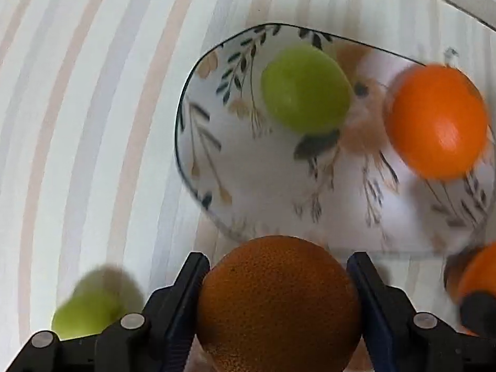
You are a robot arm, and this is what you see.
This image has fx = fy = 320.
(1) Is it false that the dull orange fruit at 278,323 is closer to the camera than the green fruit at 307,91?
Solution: No.
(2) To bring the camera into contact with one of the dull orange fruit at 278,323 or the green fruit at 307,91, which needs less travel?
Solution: The dull orange fruit.
